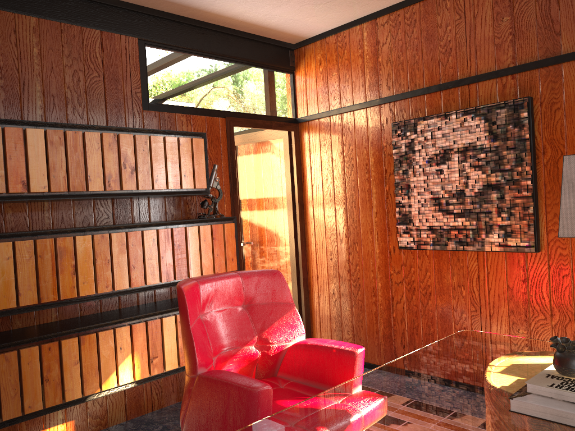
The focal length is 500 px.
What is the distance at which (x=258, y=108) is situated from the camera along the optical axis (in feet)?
12.7

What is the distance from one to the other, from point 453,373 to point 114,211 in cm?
216

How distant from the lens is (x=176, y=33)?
335 centimetres

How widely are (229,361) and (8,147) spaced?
1.44 m

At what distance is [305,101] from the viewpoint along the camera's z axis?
406cm

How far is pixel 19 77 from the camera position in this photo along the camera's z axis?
268 cm

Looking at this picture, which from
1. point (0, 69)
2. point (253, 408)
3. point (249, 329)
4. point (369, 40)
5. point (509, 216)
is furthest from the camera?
point (369, 40)

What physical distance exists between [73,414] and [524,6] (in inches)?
135

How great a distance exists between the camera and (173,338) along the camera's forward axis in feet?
9.57

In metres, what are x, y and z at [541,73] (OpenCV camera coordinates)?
(1.40, -0.78, 2.75)

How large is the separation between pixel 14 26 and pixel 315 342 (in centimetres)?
228

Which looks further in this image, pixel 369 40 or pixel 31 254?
pixel 369 40

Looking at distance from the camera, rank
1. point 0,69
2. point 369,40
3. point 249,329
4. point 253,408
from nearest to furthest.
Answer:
point 253,408, point 249,329, point 0,69, point 369,40

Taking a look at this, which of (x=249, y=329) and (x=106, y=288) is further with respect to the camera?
(x=106, y=288)

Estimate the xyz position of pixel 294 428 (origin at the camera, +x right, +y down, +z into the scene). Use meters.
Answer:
(0.02, 0.59, 1.38)

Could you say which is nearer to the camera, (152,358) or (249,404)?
(249,404)

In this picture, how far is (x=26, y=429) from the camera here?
2.65 m

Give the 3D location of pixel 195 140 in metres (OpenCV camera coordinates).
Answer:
(-0.57, -0.46, 3.06)

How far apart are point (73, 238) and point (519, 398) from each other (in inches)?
84.5

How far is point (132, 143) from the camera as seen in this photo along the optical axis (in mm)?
2775

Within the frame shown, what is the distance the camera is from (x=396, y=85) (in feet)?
11.2

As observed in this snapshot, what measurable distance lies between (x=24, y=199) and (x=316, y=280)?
2335mm

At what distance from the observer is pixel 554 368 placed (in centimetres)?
153
